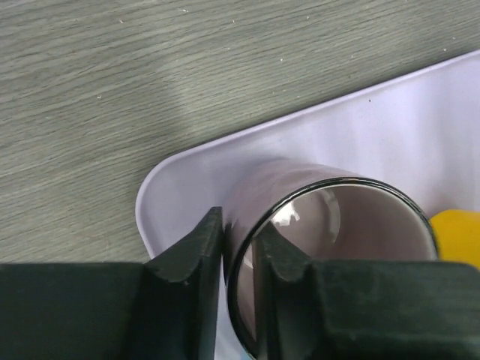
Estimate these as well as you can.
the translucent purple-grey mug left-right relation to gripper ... right
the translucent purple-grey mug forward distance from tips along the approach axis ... 0.9 inches
